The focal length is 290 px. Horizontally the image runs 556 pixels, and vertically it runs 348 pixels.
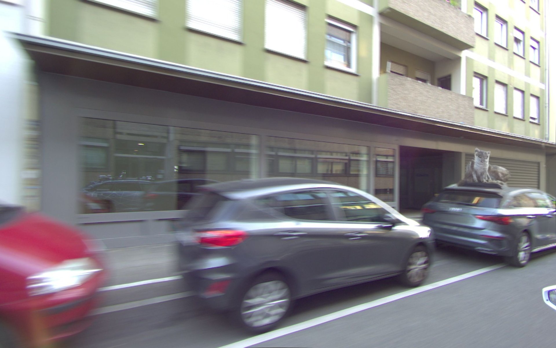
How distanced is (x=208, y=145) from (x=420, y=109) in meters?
7.88

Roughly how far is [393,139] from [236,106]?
553 cm

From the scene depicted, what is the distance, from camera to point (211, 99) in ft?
20.6

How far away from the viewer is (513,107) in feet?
47.0

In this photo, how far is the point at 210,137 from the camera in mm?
11569

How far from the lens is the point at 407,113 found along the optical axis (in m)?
8.06

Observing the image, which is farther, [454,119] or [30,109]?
[454,119]

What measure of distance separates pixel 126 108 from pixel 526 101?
1884cm

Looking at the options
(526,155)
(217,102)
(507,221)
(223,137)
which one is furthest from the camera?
(526,155)

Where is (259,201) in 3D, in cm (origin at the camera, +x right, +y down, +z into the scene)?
(-21, 26, 299)

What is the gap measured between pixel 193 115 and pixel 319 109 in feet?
10.9

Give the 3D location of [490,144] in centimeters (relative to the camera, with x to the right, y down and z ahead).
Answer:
(946, -137, 1281)

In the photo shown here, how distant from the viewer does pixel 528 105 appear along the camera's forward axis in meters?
15.3

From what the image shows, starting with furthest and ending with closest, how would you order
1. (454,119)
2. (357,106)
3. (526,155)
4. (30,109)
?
(526,155), (454,119), (357,106), (30,109)

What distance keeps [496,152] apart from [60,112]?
1610cm

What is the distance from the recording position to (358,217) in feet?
11.7

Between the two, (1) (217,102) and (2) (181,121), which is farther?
(1) (217,102)

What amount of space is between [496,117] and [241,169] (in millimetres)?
12028

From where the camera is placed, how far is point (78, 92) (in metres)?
5.04

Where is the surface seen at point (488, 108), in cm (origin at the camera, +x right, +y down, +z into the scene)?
(939, -292, 1283)

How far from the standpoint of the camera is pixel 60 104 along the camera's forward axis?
4919 mm

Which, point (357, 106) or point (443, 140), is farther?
point (443, 140)

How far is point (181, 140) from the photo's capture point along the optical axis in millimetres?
11021
